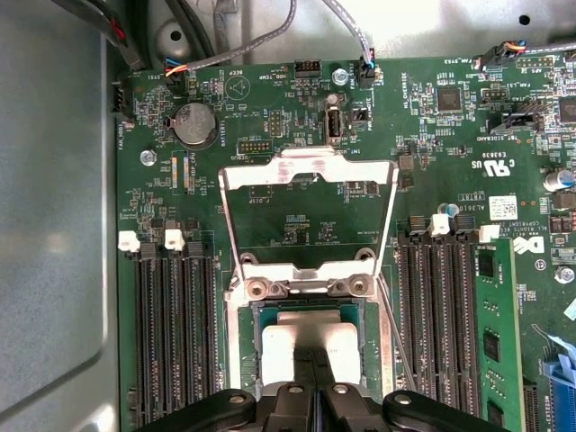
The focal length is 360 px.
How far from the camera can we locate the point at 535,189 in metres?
0.17

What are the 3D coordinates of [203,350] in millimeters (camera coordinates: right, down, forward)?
(-39, 60, 165)

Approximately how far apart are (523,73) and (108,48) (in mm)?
201

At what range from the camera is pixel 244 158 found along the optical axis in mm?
172

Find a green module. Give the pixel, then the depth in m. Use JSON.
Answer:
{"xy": [493, 346], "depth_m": 0.147}

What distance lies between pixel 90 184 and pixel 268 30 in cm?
12.1

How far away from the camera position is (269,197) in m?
0.17

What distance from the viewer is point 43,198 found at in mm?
127

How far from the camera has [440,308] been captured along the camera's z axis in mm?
162

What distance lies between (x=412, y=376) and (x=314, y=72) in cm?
14.9

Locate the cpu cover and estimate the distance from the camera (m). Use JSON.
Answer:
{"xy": [309, 169], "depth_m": 0.121}

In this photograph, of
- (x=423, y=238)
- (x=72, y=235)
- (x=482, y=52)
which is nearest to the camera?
(x=72, y=235)

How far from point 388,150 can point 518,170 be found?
6.3 centimetres

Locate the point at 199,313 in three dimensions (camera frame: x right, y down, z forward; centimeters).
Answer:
(-4.1, 4.3, 16.6)

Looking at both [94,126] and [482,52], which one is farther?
[482,52]

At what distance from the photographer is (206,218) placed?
17.1 cm

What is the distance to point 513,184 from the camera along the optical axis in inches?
6.63

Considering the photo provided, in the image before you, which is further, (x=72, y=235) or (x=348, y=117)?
(x=348, y=117)

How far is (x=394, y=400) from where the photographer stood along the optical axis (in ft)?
0.31
